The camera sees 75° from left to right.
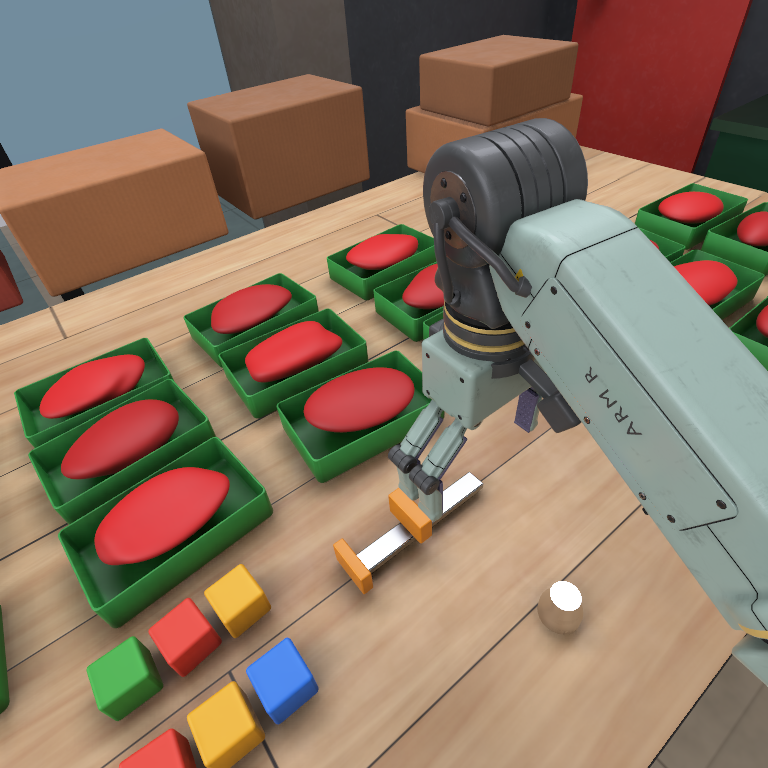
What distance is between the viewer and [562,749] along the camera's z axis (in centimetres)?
43.8

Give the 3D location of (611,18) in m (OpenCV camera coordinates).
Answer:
(1.165, -1.871, 2.545)

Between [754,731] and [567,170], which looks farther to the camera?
[754,731]

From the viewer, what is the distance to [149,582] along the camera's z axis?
539mm

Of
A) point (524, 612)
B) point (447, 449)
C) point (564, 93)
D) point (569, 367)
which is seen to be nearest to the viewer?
point (569, 367)

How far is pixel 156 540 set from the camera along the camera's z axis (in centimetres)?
55.3

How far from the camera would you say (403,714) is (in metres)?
0.465

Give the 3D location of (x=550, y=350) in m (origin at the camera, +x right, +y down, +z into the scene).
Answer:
(0.086, -0.017, 0.258)

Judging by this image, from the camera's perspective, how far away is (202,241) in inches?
47.72

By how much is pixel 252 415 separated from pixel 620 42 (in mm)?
2921

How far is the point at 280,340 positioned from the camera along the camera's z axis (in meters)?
0.796

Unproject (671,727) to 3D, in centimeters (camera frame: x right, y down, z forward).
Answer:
(25.7, 30.7, 44.4)

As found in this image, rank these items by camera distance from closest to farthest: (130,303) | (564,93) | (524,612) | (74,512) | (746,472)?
(746,472), (524,612), (74,512), (130,303), (564,93)

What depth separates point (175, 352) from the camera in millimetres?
903

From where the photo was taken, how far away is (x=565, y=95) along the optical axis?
1.331 m

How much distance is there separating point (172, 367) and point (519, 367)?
0.710 meters

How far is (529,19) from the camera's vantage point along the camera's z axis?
2813mm

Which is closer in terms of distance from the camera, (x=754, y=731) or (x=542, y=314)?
(x=542, y=314)

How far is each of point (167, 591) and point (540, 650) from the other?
0.410 meters

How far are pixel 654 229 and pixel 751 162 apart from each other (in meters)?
1.355

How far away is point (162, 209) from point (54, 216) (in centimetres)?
21.0

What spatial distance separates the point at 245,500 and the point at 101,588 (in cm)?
18.4

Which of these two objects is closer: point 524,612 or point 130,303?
point 524,612
